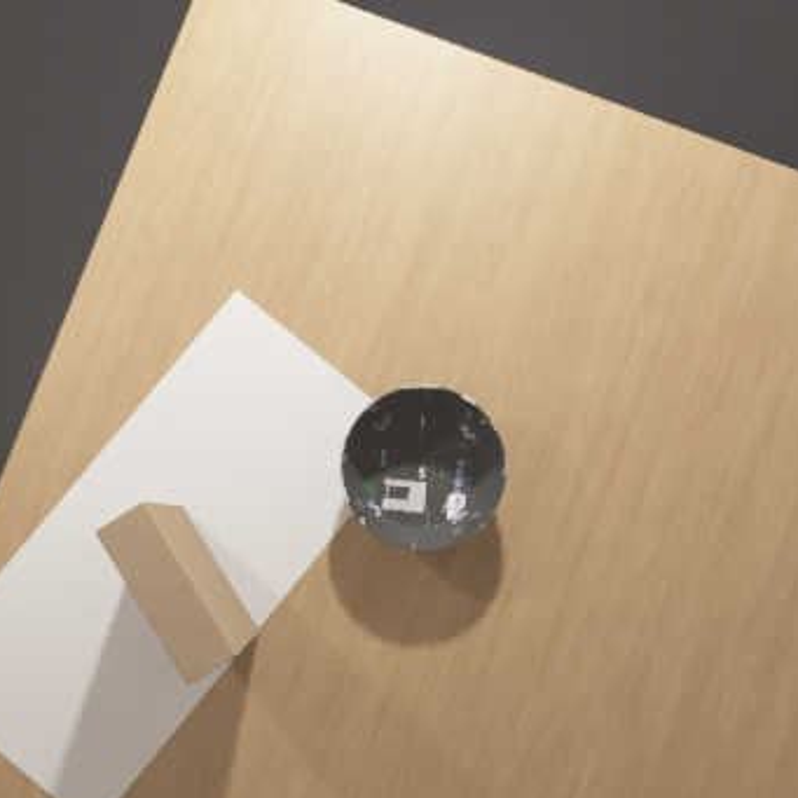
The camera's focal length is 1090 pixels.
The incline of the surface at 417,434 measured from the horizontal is 0 degrees.
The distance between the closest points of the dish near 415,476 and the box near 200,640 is 12.6 centimeters.
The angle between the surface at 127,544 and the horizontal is 0 degrees.
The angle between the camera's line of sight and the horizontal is 83 degrees.
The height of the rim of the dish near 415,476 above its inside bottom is 4.4 centimeters.
